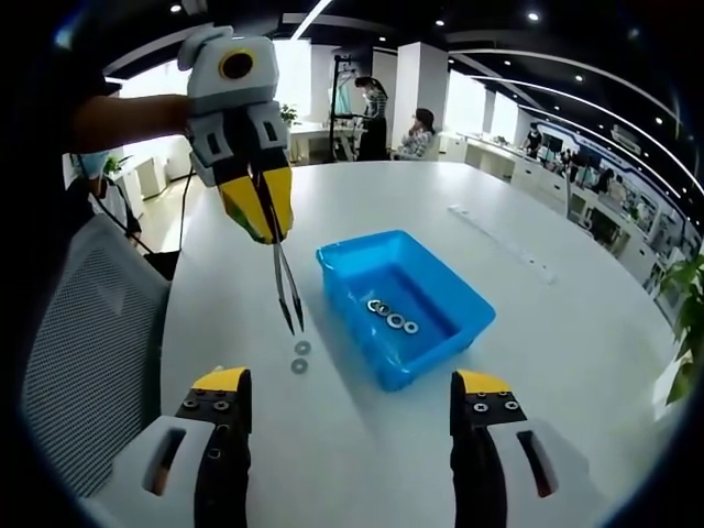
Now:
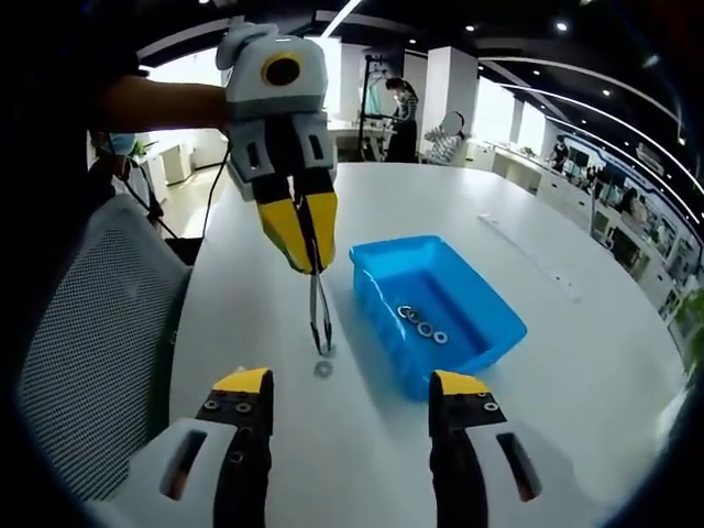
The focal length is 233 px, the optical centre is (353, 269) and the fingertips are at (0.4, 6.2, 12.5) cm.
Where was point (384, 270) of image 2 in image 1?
[352, 267]
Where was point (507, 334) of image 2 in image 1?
[476, 319]
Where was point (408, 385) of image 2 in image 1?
[382, 377]
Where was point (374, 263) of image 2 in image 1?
[342, 262]
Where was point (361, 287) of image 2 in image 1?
[330, 287]
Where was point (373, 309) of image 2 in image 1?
[343, 306]
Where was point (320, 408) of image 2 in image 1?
[298, 404]
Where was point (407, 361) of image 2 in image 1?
[379, 353]
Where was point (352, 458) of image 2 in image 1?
[333, 451]
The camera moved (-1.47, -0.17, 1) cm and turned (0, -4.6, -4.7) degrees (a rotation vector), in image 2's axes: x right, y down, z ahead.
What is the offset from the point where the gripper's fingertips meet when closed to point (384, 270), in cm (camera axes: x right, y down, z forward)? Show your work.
Match in image 1: (352, 267)
Lens distortion: small
Without the rotation = (352, 267) rotated by (0, 4.6, 4.7) degrees = (371, 268)
Shift in x = 371 - 384 = -13 px
Pixels from centre = 371 - 353 = 18 px
Depth = (focal length × move right - pixels from centre × move ahead) / shift = (233 × (-1.47) - 18 × 1) / (-13) = (-342.51 - 18) / (-13) = -360.51 / (-13) = 27.7 cm
Right of the camera = (x - centre x) × depth / focal length = (384 - 353) × 27.7 / 233 = 3.7 cm
Down from the camera = (y - centre y) × depth / focal length = (270 - 269) × 27.7 / 233 = 0.1 cm
From the fingertips = (right, down, depth) - fingertips = (3.7, 0.1, 27.7) - (0.4, 6.2, 12.5) = (3.3, -6.1, 15.2) cm
Between the fingers? no
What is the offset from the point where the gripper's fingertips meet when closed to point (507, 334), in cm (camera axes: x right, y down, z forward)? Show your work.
Match in image 1: (476, 319)
Lens distortion: too large to triangulate
Depth by eye ≈ 18.5 cm
Right of the camera ≈ 15.1 cm
Down from the camera ≈ 6.5 cm
From the fingertips = (right, down, depth) - fingertips = (15.1, 6.5, 18.5) - (0.4, 6.2, 12.5) = (14.7, 0.3, 6.0) cm
Between the fingers? no
